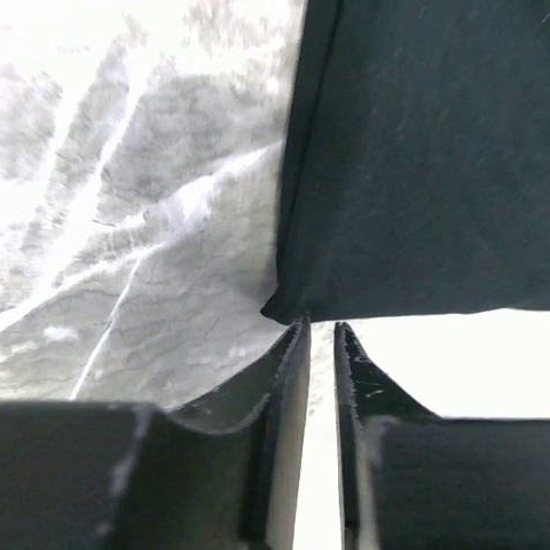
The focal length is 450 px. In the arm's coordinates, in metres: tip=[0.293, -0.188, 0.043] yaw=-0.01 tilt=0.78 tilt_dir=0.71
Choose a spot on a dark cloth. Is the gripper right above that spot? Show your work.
Dark cloth: pixel (474, 146)
Spot straight below the gripper: (278, 299)
Gap right in the image ≈ 0.090 m
Gap up in the image ≈ 0.052 m
Image right, in the arm's axes = (cos(yaw), sin(yaw)) = (cos(-0.01), sin(-0.01)) = (1.000, -0.010)
Image up, in the arm's axes = (-sin(yaw), cos(yaw)) = (0.010, 1.000)
Move = gap right × image right + gap up × image up = 0.090 × (1.000, -0.010) + 0.052 × (0.010, 1.000) = (0.091, 0.051) m
Target = tip + move = (0.293, -0.188) + (0.091, 0.051) = (0.384, -0.137) m
Length of the move = √(0.091² + 0.051²) = 0.104 m
Lined up (within 0.02 m)? 0.104 ≥ 0.02, so no
